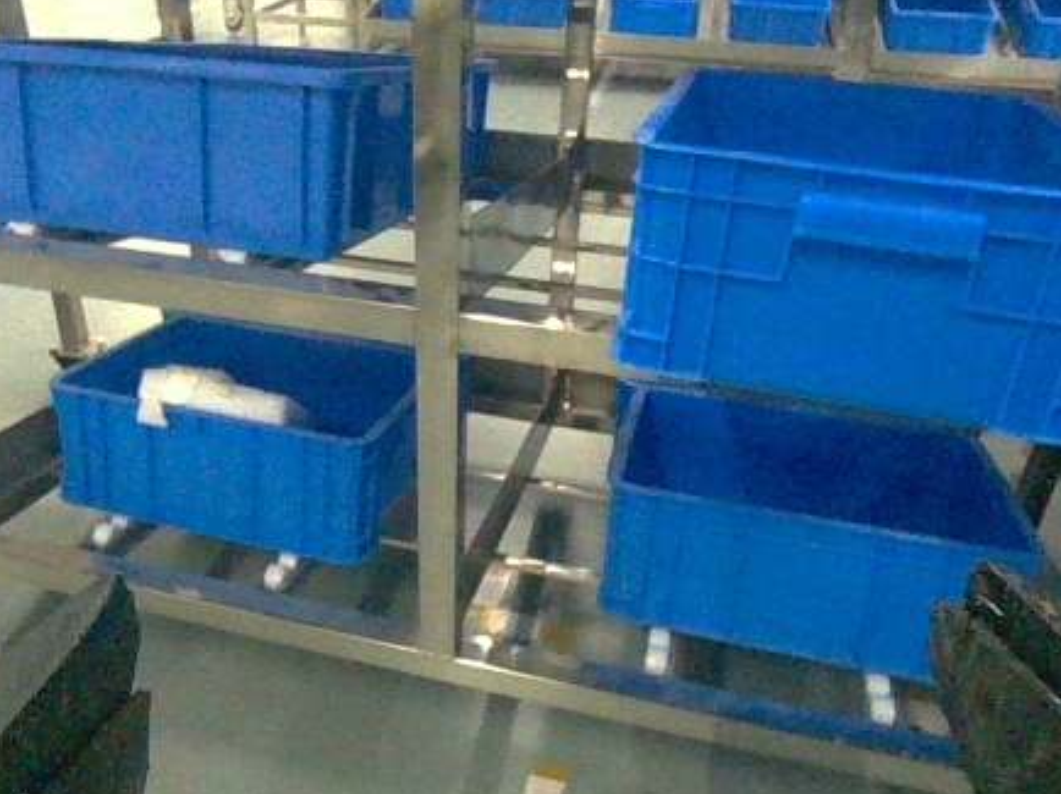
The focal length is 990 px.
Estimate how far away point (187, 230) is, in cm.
94.8
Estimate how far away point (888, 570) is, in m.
1.00
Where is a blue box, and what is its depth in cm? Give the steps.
Pixel: (800, 533)
Opposite edges: (612, 502), (1034, 572)
Apparent span = √((1034 - 612)² + (572 - 502)²) = 428 px
Actual span ≈ 41.7 cm
Depth = focal length × actual span / apparent span = 990 × 41.7 / 428 = 96.5 cm
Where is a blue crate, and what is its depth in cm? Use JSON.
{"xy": [910, 252], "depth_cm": 62.2}
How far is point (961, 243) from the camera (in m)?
0.60
